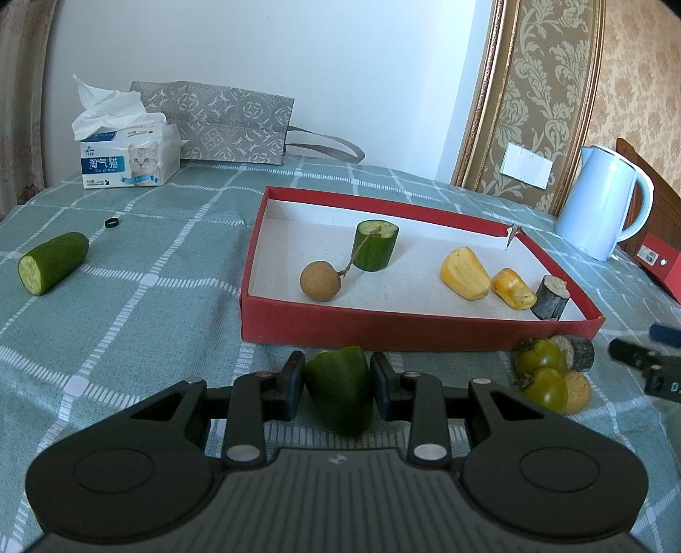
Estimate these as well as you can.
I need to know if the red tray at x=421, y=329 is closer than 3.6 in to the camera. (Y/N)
N

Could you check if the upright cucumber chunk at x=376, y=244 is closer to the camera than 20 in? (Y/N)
Y

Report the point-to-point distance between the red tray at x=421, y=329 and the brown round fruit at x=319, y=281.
2.9 in

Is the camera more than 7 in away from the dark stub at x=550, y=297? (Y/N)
Y

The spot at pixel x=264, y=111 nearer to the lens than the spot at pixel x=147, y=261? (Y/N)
N

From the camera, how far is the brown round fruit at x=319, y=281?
Maybe 8.3 in.

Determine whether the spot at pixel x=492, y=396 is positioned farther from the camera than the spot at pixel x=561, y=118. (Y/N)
N

